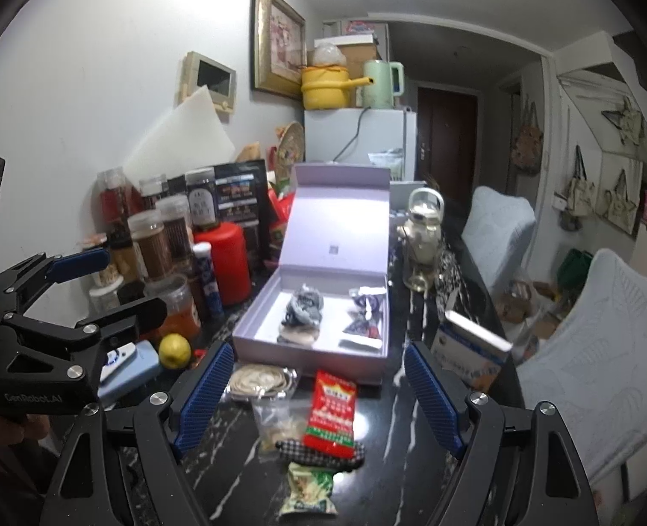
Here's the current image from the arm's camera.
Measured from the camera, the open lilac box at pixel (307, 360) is 347 millimetres away.
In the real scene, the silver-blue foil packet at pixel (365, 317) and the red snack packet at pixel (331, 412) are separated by 180 millimetres, point to point.
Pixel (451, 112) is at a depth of 3052 millimetres.
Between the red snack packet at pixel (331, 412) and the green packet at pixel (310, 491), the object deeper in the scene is the red snack packet.
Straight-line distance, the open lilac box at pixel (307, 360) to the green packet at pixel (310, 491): 181 millimetres.
